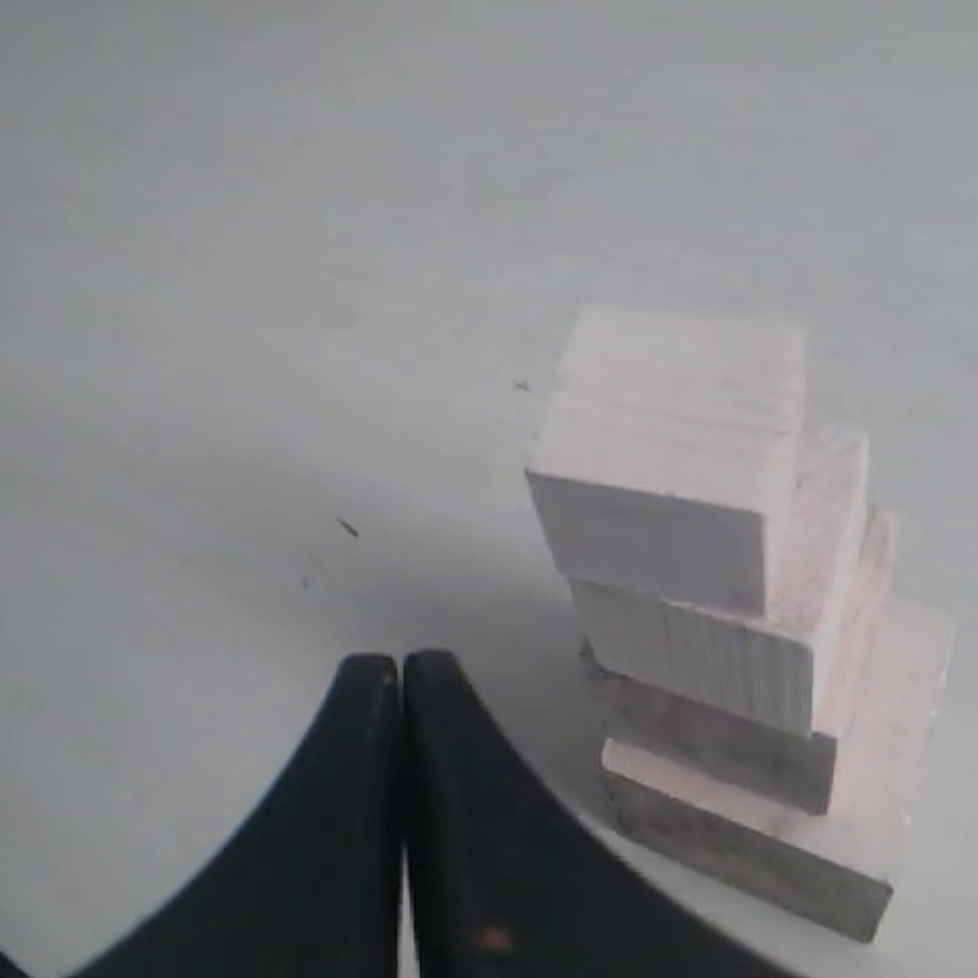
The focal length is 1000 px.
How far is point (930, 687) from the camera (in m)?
0.28
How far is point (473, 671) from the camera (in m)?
0.41
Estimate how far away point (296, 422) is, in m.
0.51
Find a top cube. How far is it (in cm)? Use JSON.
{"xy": [661, 477], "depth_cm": 16.7}
